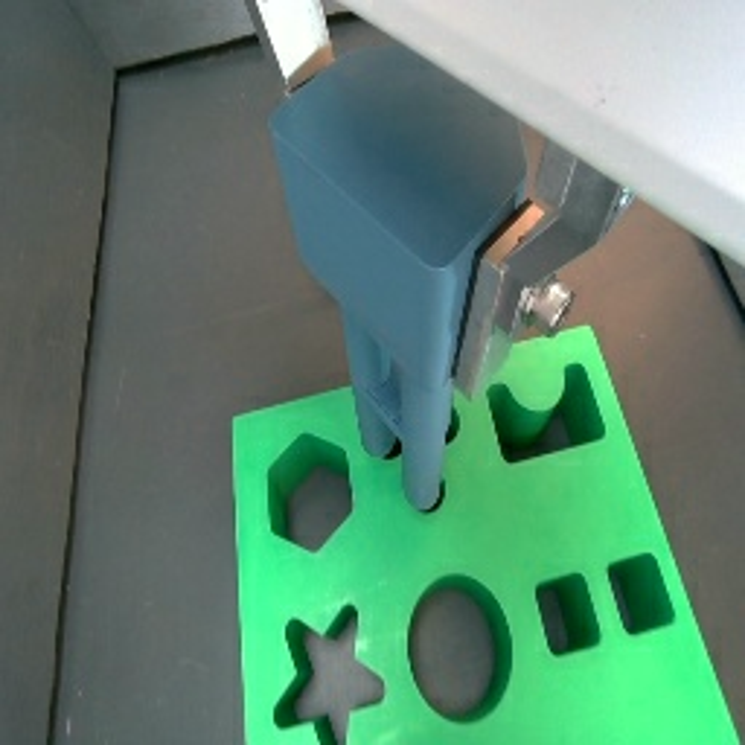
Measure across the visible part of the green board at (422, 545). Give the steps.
Physical size ≈ 23.0 cm
Edge pixels: (240, 553), (665, 536)
Size in the image = √((665 − 240)² + (553 − 536)²) = 425 px
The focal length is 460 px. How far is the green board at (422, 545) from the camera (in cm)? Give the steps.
Distance = focal length × physical size / size in the image = 460 × 23.0 / 425 = 24.9 cm
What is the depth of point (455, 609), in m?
0.279
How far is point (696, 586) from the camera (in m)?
0.276
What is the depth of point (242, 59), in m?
0.472
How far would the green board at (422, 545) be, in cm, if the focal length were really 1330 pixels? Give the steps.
Distance = focal length × physical size / size in the image = 1330 × 23.0 / 425 = 72.0 cm
